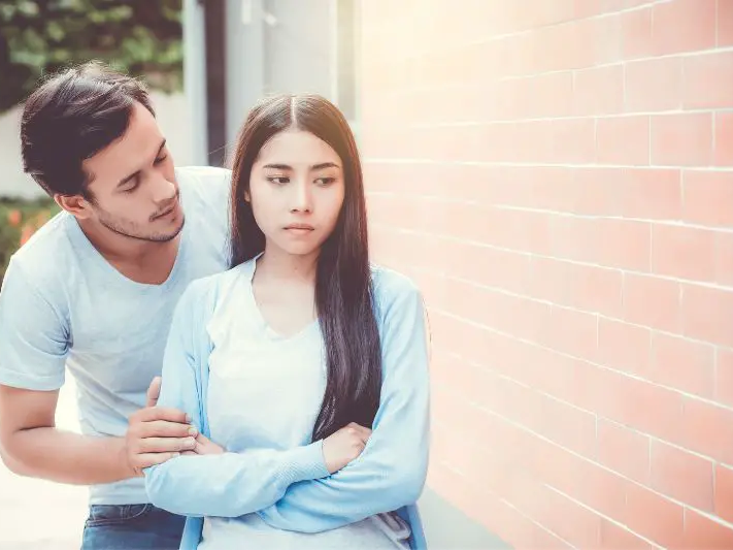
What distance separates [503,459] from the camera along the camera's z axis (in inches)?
121

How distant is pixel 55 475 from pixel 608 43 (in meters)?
1.67

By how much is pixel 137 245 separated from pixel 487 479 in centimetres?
127

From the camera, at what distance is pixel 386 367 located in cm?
201

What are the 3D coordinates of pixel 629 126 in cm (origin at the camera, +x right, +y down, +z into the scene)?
(57, -32, 233)

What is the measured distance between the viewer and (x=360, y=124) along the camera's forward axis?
4.02 m

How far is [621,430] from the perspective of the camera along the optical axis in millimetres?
2445

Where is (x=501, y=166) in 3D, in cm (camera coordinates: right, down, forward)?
(37, -30, 296)

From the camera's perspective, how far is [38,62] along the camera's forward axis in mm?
10633

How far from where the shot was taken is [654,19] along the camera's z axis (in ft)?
7.34

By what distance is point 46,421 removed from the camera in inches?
105

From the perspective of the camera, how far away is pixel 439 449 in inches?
139

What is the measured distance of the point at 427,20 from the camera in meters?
3.39

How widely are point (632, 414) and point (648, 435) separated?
0.24 ft

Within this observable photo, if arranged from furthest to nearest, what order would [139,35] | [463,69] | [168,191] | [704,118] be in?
[139,35]
[463,69]
[168,191]
[704,118]

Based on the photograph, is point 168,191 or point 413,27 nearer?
point 168,191

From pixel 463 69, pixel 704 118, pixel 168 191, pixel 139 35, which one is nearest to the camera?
pixel 704 118

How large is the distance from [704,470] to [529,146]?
1009 millimetres

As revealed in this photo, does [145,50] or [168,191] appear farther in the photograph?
[145,50]

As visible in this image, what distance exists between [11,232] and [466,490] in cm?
730

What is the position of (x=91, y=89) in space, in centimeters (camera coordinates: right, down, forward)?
(-65, -44, 255)

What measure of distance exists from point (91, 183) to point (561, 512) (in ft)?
4.72

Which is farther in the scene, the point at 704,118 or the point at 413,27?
the point at 413,27
